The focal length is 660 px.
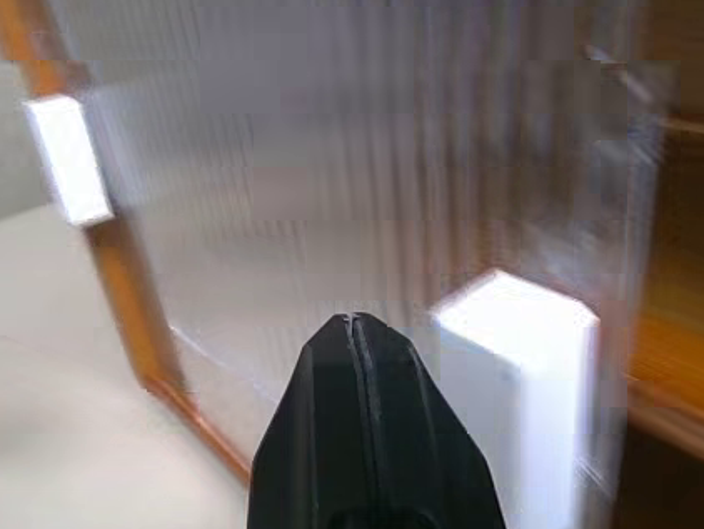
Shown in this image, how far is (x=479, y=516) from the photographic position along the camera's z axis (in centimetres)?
6.9

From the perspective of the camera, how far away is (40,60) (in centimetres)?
23.4

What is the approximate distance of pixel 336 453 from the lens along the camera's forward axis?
7.2cm

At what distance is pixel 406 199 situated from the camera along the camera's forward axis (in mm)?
136

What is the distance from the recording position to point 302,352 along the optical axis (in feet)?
0.30

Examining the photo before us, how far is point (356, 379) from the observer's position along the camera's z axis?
0.08 m

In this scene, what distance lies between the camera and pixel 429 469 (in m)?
0.07

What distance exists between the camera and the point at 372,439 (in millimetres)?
74

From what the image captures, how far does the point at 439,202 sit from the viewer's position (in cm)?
13.1
